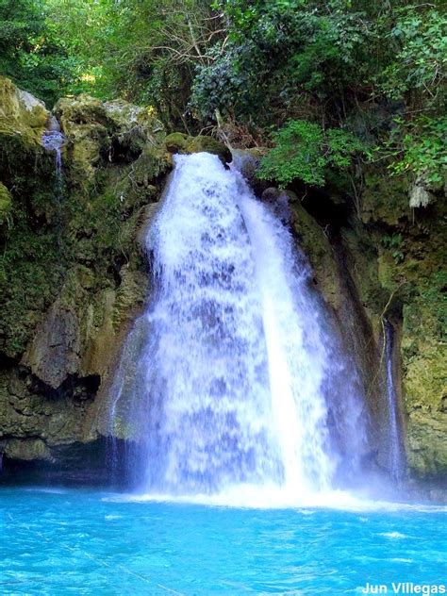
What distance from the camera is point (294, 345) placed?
33.8 feet

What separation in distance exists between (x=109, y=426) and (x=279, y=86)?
7.65m

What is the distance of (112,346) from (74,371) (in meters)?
0.77

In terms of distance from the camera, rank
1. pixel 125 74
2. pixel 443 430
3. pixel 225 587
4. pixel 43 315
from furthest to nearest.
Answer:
pixel 125 74
pixel 43 315
pixel 443 430
pixel 225 587

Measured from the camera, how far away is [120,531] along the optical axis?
20.7ft

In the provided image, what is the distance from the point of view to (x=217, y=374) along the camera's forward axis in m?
9.65

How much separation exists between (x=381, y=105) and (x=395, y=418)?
19.8 ft

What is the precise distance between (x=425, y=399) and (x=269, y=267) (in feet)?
12.5

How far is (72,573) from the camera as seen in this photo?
4863mm

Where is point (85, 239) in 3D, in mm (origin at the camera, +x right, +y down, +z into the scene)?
(-2619, -1117, 11094)

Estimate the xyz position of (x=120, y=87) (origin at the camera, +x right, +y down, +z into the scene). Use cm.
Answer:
(-330, -673, 1867)

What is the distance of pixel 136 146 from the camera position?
12133mm

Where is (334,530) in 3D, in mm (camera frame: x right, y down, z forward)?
(1186, 2488, 6262)

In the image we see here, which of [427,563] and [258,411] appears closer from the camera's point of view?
[427,563]

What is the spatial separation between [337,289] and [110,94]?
11318 millimetres

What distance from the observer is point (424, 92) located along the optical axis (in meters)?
10.4

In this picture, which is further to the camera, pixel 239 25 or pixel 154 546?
pixel 239 25

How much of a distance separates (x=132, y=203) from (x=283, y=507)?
6.37 metres

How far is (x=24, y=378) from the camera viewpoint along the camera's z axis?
10.2 m

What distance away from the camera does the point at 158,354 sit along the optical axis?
31.9ft

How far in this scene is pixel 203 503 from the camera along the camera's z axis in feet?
26.4

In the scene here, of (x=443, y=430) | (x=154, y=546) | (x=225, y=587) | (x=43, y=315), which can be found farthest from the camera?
(x=43, y=315)

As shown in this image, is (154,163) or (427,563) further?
(154,163)
